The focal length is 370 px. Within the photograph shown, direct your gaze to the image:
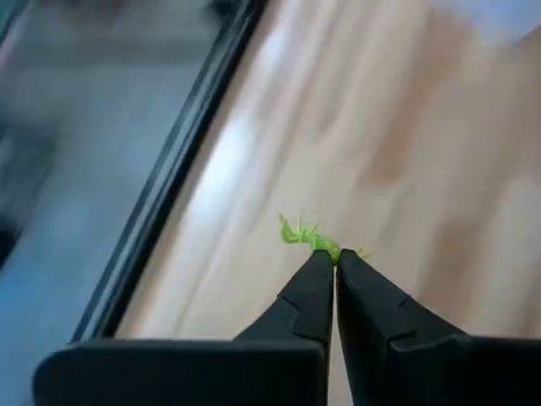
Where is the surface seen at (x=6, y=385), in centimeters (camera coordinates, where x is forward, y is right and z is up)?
(214.8, -146.9, -101.8)

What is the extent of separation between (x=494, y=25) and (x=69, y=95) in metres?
3.470

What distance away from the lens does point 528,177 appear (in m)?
0.273

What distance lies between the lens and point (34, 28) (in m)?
3.054

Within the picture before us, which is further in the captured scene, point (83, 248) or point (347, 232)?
point (83, 248)

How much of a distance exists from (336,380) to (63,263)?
2.409 m

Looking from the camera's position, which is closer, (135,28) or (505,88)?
(505,88)

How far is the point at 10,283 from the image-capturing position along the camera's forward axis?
8.336 feet

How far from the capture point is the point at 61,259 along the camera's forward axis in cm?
233.5

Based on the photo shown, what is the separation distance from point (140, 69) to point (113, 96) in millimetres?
289

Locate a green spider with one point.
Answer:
[308,236]

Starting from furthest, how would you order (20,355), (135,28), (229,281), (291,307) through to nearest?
(135,28), (20,355), (229,281), (291,307)

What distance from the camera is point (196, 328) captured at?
0.394 metres

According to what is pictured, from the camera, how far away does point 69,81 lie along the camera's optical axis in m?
3.220

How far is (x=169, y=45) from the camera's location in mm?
2620

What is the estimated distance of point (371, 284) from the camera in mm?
80

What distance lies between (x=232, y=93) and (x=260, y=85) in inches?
1.85

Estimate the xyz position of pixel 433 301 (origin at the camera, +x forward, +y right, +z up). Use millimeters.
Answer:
(277, 129, -78)
